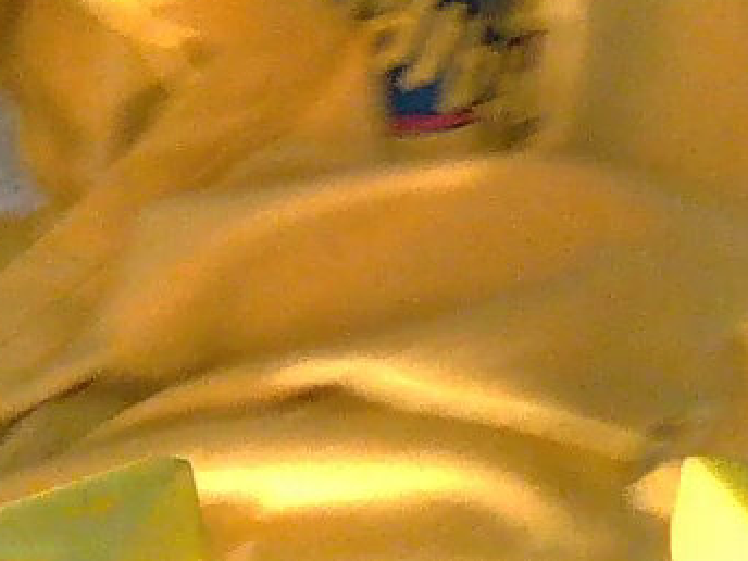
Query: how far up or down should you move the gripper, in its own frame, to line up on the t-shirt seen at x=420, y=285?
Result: 0.022 metres down
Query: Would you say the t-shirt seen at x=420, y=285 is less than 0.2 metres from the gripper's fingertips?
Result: yes
